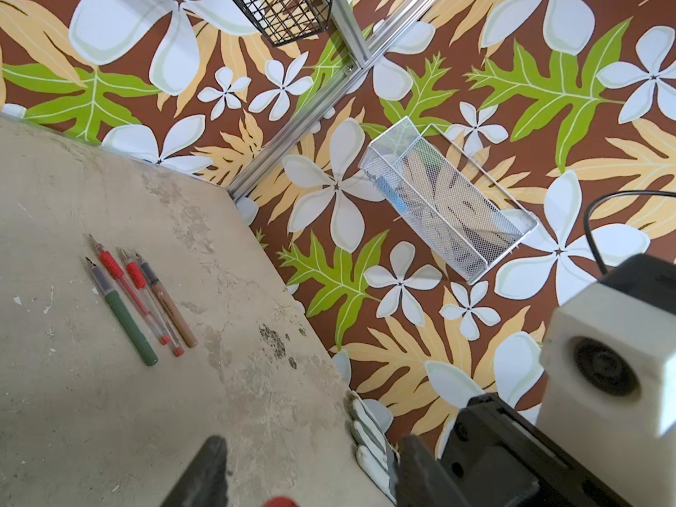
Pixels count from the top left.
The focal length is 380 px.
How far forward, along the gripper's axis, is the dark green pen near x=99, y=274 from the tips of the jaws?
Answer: In the gripper's forward direction, the gap from the tips to the dark green pen near x=99, y=274 measures 26.5cm.
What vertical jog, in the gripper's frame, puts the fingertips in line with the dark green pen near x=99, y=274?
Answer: The TCP, moving up or down in the end effector's frame to center on the dark green pen near x=99, y=274, needs to go 10.9cm down.
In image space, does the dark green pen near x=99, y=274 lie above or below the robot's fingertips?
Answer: The dark green pen near x=99, y=274 appears above the robot's fingertips in the picture.
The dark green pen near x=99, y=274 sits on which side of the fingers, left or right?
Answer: The side of the gripper that the dark green pen near x=99, y=274 is on is the left.
